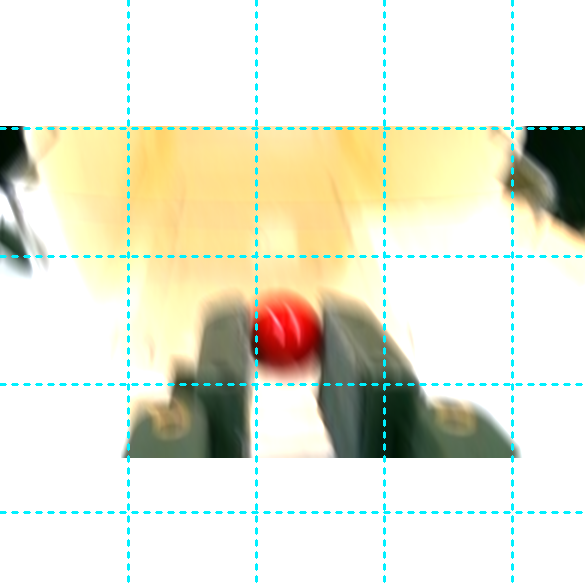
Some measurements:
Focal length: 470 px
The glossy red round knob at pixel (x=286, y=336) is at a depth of 4 in.
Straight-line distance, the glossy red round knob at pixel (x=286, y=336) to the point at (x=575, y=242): 17 in.
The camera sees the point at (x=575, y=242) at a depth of 17 in.
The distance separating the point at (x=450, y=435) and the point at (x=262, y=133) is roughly 12 in.
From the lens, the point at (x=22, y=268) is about 13 in away.
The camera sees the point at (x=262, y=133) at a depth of 13 in.
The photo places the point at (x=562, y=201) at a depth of 63 in.
